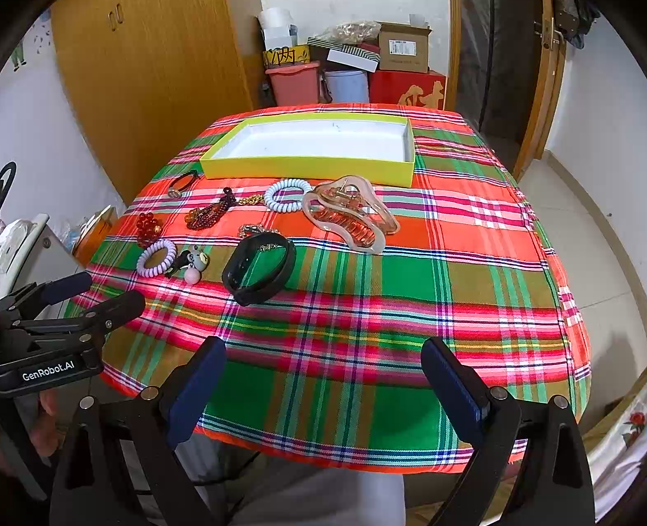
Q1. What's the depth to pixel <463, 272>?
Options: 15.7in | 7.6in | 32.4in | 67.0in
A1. 7.6in

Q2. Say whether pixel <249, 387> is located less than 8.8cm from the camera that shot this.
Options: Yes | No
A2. No

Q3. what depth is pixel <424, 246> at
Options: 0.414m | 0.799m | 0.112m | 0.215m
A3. 0.215m

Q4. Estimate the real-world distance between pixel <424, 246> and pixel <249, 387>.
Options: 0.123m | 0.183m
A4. 0.183m

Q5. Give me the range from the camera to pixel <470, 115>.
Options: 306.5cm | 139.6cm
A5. 139.6cm

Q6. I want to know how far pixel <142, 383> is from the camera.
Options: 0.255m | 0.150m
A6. 0.150m

